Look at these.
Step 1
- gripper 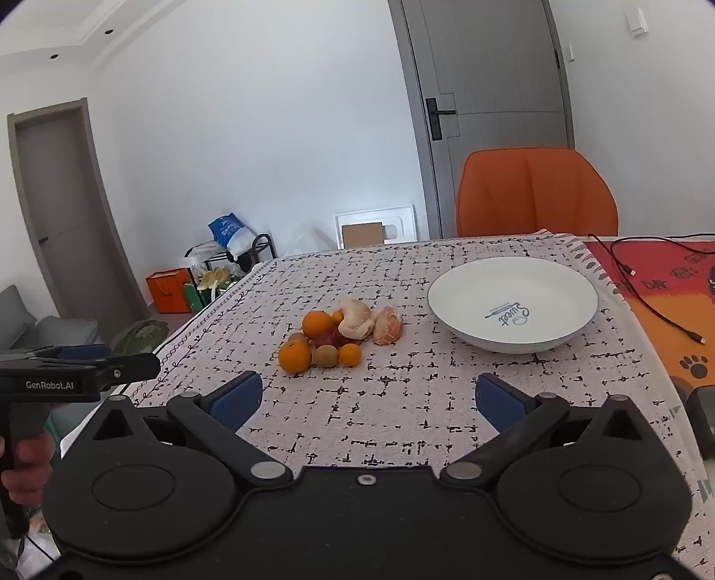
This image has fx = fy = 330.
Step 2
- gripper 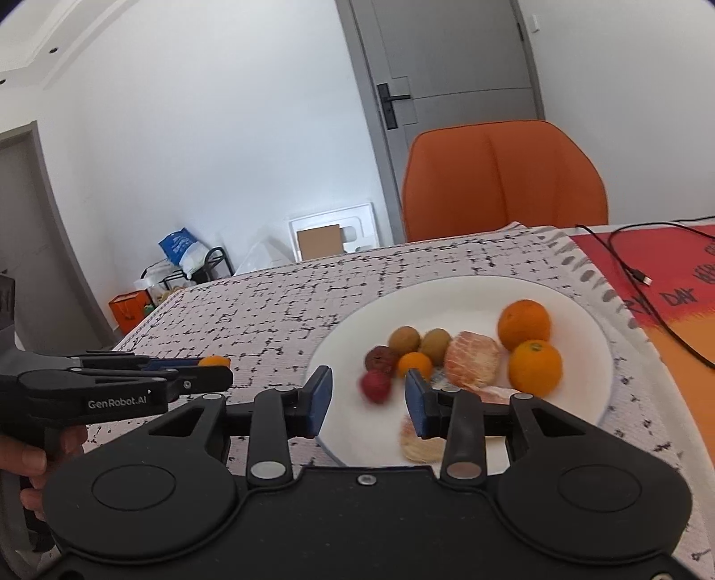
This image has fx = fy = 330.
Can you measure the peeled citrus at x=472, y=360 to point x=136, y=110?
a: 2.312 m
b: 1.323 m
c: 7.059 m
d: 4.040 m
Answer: a
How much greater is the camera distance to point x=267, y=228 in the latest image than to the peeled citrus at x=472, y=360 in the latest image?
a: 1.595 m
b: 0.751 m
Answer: a
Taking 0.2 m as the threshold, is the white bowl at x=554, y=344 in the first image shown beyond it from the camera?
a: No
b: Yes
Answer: b
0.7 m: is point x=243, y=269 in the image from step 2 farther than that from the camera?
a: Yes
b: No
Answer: a
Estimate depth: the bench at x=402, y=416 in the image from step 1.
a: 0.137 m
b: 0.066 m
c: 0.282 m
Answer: c
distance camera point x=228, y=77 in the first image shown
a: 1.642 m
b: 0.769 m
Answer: a
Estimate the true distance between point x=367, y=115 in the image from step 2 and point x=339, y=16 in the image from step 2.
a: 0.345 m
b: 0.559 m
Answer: b
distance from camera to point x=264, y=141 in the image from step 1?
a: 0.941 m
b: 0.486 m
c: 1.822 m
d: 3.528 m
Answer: c
